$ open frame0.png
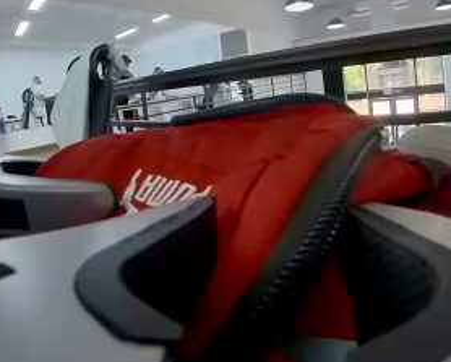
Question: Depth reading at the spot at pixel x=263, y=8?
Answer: ~5.09 meters

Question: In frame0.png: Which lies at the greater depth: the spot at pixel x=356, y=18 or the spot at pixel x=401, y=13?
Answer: The spot at pixel x=356, y=18

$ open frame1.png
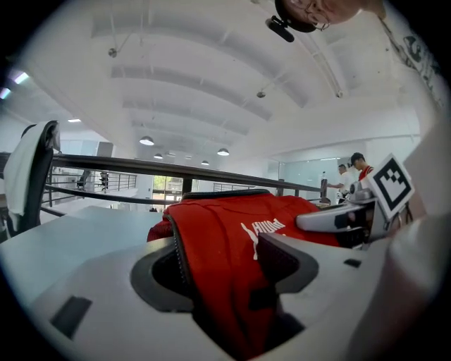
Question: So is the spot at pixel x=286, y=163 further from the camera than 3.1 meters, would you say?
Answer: Yes

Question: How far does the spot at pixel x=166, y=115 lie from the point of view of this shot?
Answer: ~3.91 meters

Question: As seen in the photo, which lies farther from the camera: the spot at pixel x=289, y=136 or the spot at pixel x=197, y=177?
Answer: The spot at pixel x=289, y=136

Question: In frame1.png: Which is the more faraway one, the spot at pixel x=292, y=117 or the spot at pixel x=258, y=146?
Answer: The spot at pixel x=258, y=146

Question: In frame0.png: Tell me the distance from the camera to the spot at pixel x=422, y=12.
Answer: ~4.04 meters

